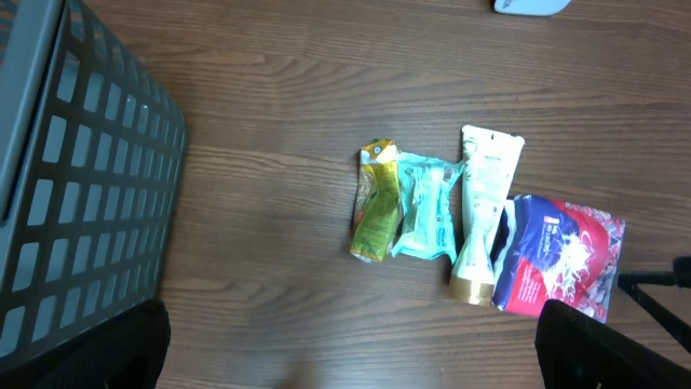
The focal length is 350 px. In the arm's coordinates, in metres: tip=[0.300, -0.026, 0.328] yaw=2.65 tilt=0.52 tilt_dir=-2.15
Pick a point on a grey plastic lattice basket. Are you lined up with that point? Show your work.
Grey plastic lattice basket: at (94, 131)
Going straight down, the gripper lands at: (331, 240)
Error right in the picture ≈ -0.160 m
Error up in the picture ≈ 0.082 m
Picture right, in the arm's axes = (cos(yaw), sin(yaw)) = (cos(2.65), sin(2.65)) = (-0.882, 0.472)
Picture up, in the arm's axes = (-sin(yaw), cos(yaw)) = (-0.472, -0.882)
Move = error right * picture right + error up * picture up = -0.160 * (-0.882, 0.472) + 0.082 * (-0.472, -0.882) = (0.102, -0.148) m
Target = tip + move = (0.300, -0.026) + (0.102, -0.148) = (0.402, -0.174) m
Length of the move = sqrt(0.102^2 + (-0.148)^2) = 0.180 m
Lined up (within 0.02 m)? 0.180 >= 0.02, so no
